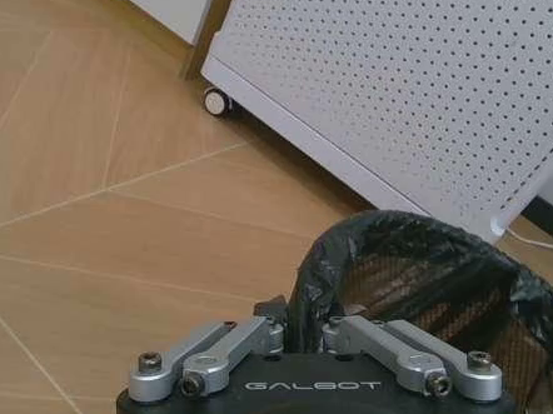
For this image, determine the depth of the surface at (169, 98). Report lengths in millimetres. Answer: 880 millimetres
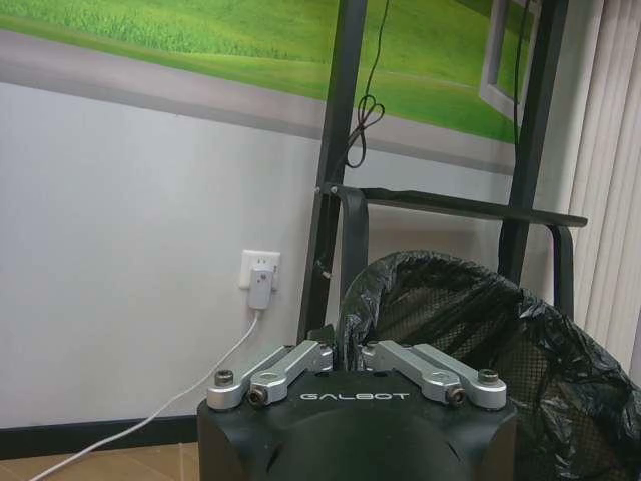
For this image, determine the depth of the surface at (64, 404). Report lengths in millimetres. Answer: 770 millimetres
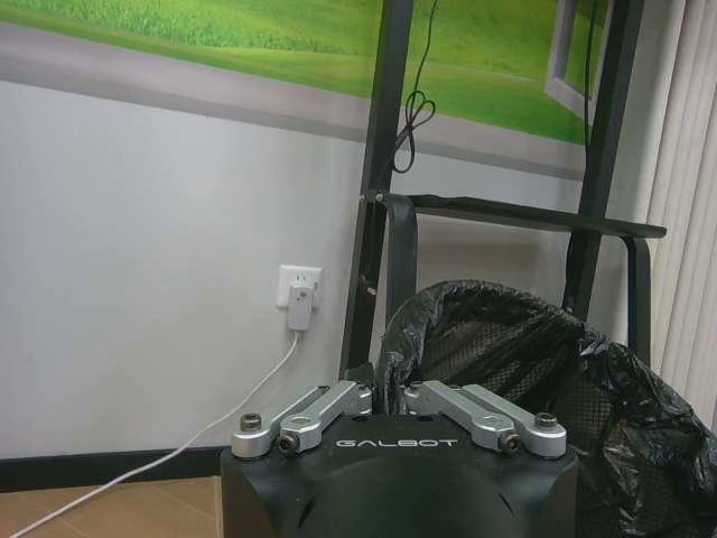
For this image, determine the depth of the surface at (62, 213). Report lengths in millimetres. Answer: 733 millimetres
